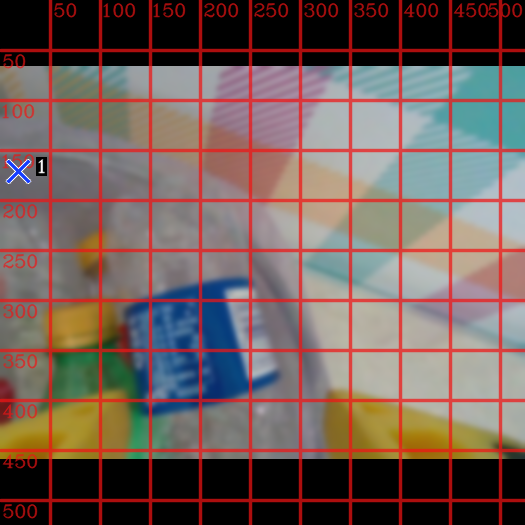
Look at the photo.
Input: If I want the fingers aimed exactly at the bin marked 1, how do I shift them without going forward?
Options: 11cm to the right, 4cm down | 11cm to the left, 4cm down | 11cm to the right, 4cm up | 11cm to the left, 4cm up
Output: 11cm to the left, 4cm up
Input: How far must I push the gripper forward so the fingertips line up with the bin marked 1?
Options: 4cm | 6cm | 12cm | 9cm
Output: 12cm
